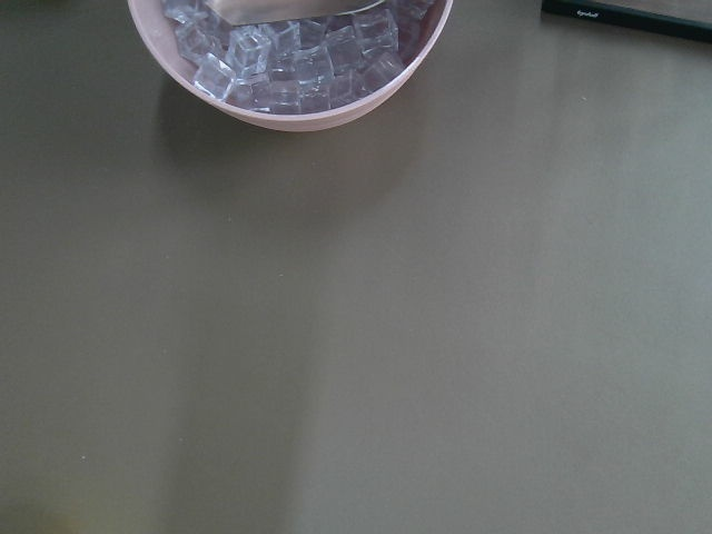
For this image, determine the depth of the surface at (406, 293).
I'd say 38.0 cm.
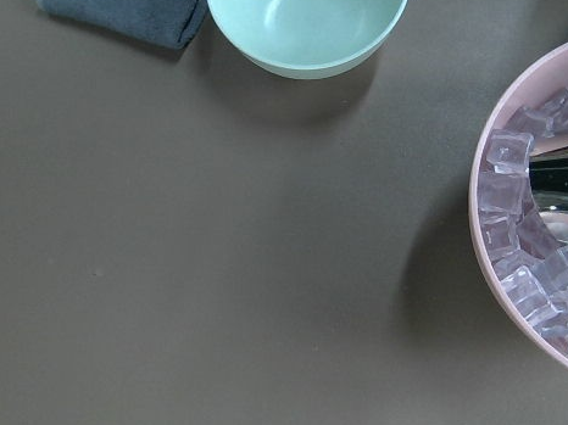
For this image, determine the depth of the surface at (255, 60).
I'd say 36.6 cm.
